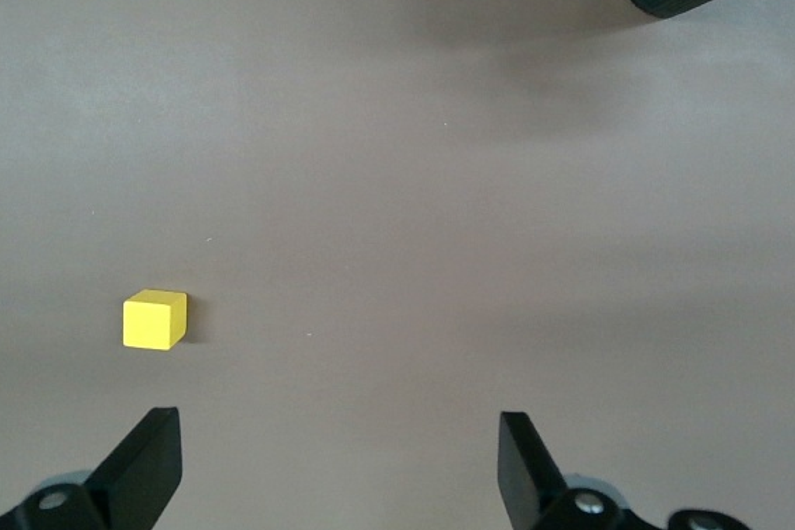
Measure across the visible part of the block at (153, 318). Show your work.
Real size ≈ 6.5 cm
Endpoints: (122, 317), (186, 321)
Size in the image = sqrt((186 - 122)^2 + (321 - 317)^2) = 64 px
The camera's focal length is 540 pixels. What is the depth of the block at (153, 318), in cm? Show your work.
Distance from the camera = focal length * real size / size in the image = 540 * 6.5 / 64 = 54.8 cm
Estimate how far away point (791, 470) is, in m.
0.622
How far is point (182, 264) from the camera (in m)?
0.600
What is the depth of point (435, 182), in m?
0.581
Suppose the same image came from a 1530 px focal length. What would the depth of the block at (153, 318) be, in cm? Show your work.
Distance from the camera = focal length * real size / size in the image = 1530 * 6.5 / 64 = 155.4 cm
